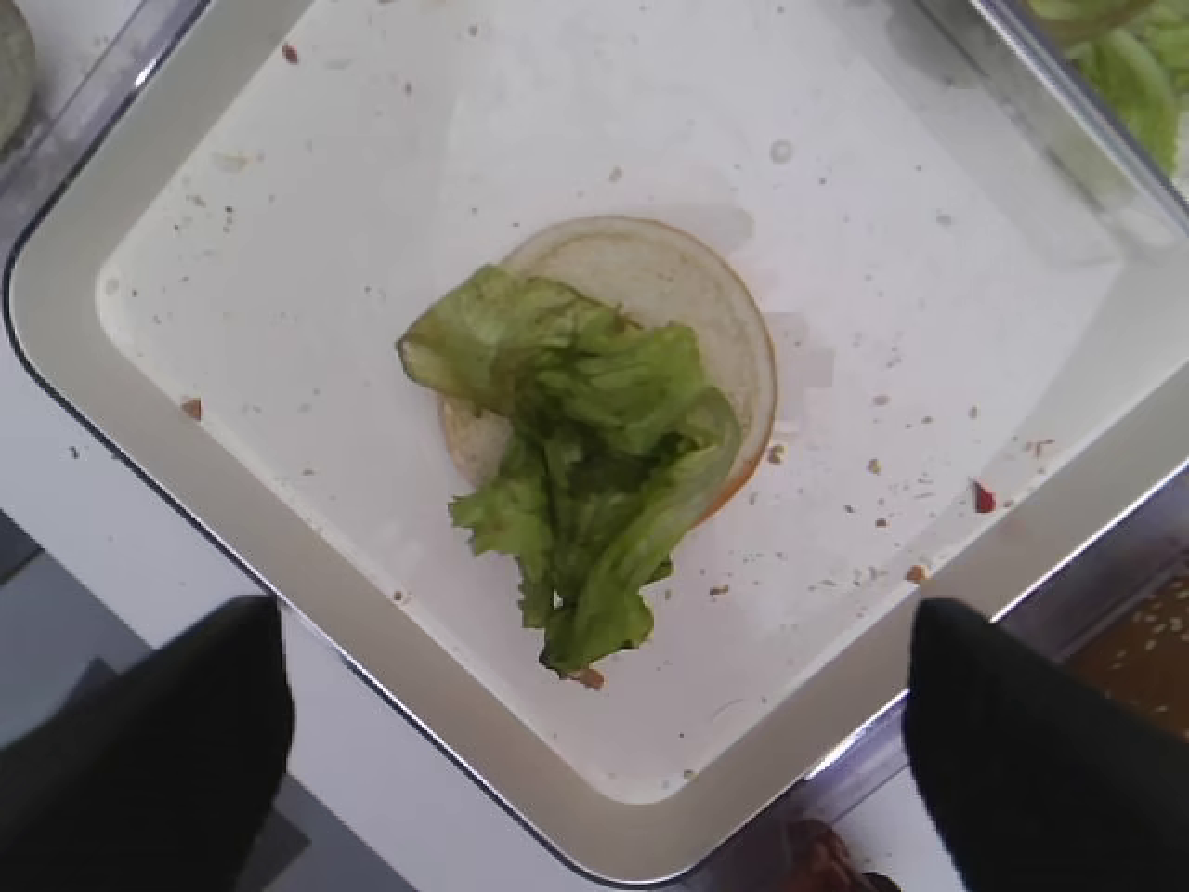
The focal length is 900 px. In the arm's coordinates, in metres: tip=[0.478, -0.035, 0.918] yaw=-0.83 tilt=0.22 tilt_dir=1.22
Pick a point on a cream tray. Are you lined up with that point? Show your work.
Cream tray: pixel (279, 205)
Spot straight below the gripper: (638, 477)
Offset right in the picture ≈ -0.104 m
Offset up in the picture ≈ 0.065 m
Picture right, in the arm's axes = (cos(yaw), sin(yaw)) = (cos(-0.83), sin(-0.83)) = (0.675, -0.738)
Picture up, in the arm's axes = (-sin(yaw), cos(yaw)) = (0.738, 0.675)
Move = offset right · picture right + offset up · picture up = -0.104 · (0.675, -0.738) + 0.065 · (0.738, 0.675) = (-0.022, 0.121) m
Goal = tip + move = (0.478, -0.035) + (-0.022, 0.121) = (0.456, 0.086) m
Length of the move = √((-0.022)² + 0.121²) = 0.123 m
Lined up (within 0.02 m)? 0.123 ≥ 0.02, so no
